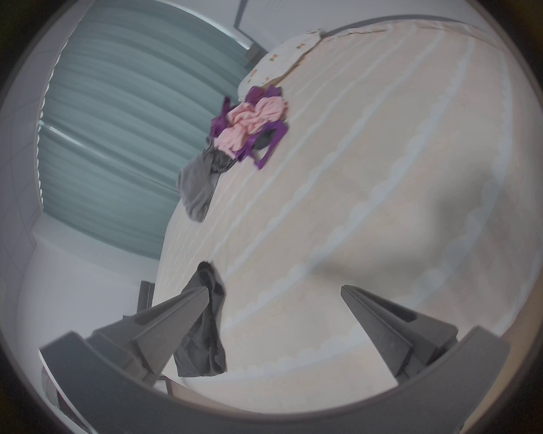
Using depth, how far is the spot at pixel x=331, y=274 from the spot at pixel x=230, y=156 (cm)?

~42.9 cm.

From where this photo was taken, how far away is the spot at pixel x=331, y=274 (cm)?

~12.0 cm.

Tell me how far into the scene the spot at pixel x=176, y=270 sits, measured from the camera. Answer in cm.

~51.1 cm.

